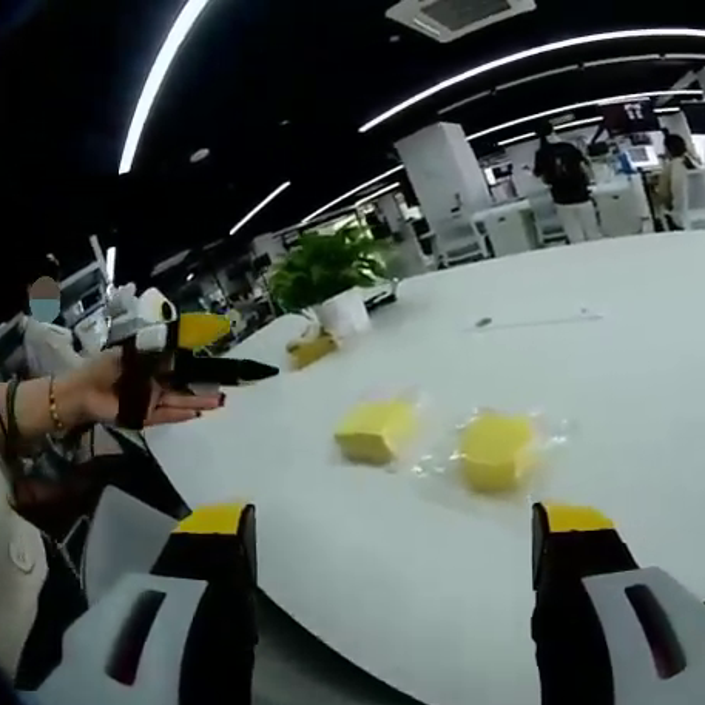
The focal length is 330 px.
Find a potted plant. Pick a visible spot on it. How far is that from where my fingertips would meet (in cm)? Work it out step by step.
Where the fingertips would meet: pixel (419, 497), depth ≈ 12.8 cm
Potted plant: pixel (320, 278), depth ≈ 83.2 cm
Forward = object depth - fingertip depth = 83.2 - 12.8 = 70.4 cm
Right of the fingertips ≈ -20.5 cm
Down from the fingertips ≈ -28.6 cm
Total distance = √(forward² + right² + down²) = √(70.4² + (-20.5)² + (-28.6)²) = 78.7 cm
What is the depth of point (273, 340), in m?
1.444
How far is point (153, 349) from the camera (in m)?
0.218
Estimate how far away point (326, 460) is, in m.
0.450
